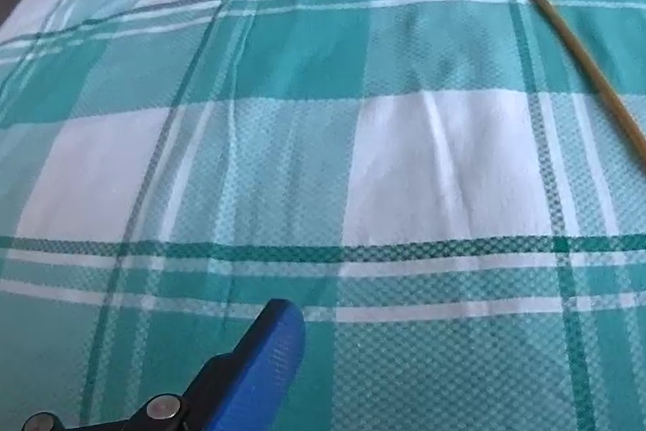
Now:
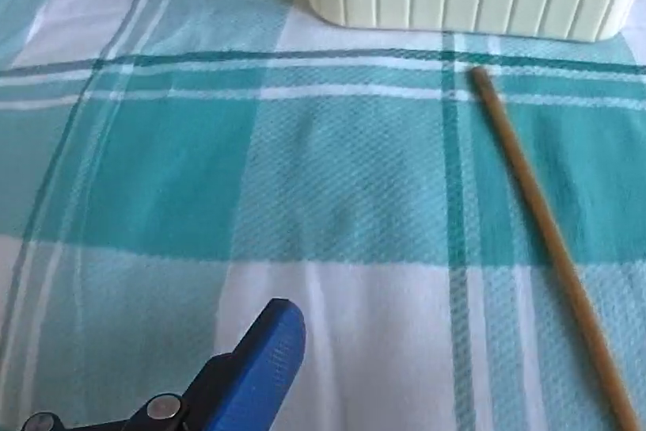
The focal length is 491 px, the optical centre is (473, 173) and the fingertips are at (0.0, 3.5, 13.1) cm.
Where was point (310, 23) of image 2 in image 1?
out of view
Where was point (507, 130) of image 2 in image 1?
[557, 19]
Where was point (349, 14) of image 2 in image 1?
out of view
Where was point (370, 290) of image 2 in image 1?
[472, 105]
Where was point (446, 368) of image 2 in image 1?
[531, 148]
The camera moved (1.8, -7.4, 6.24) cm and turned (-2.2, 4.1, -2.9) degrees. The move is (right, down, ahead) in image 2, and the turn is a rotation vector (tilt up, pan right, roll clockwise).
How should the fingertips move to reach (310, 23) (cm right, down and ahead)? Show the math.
Match in image 1: out of view, so can't triangulate
Depth by eye ≈ 21.2 cm
Right of the camera ≈ -7.6 cm
Down from the camera ≈ -7.0 cm
From the fingertips = (right, down, depth) - fingertips = (-7.6, -7.0, 21.2) - (0.0, 3.5, 13.1) = (-7.6, -10.5, 8.1) cm
Between the fingers? no
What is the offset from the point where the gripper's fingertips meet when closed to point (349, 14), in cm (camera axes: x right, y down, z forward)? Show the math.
Match in image 1: out of view, so can't triangulate
Depth by eye ≈ 20.5 cm
Right of the camera ≈ -5.5 cm
Down from the camera ≈ -7.1 cm
From the fingertips = (right, down, depth) - fingertips = (-5.5, -7.1, 20.5) - (0.0, 3.5, 13.1) = (-5.5, -10.6, 7.4) cm
Between the fingers? no
